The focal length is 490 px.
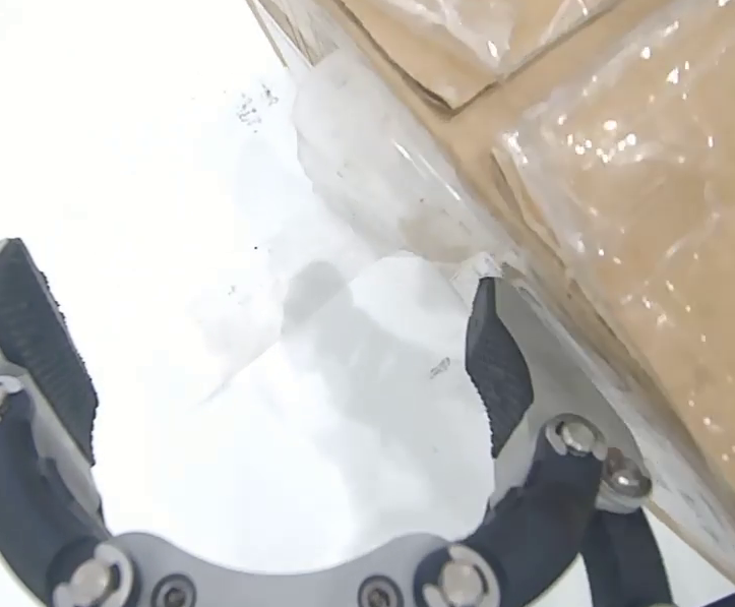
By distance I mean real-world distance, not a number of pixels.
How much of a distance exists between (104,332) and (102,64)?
160 mm

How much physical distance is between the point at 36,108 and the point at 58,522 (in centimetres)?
29.3

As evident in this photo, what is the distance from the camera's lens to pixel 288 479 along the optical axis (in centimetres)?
25.8

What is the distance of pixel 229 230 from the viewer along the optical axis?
254mm

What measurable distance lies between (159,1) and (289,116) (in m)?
0.110

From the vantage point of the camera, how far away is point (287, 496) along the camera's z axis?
0.847ft

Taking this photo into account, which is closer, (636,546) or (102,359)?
(636,546)

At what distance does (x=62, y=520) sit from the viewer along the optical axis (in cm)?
6.3

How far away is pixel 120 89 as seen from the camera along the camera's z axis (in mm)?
254

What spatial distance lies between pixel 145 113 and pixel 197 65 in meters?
0.041

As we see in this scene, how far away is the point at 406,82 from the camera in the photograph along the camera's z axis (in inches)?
3.25

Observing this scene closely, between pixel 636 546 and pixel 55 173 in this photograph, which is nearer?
pixel 636 546

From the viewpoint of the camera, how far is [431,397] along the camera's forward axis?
25.2 centimetres

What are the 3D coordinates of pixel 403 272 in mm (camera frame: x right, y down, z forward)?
(17, -15, 250)

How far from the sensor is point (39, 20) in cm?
25.5

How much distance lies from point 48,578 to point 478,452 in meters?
0.218

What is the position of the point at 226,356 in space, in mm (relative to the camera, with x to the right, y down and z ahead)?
(-75, 29, 257)

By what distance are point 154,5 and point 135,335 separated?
0.194m

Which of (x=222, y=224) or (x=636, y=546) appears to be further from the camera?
(x=222, y=224)

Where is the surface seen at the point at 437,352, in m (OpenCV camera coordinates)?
(0.034, 0.024, 0.251)

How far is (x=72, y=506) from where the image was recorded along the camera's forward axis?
0.067 metres
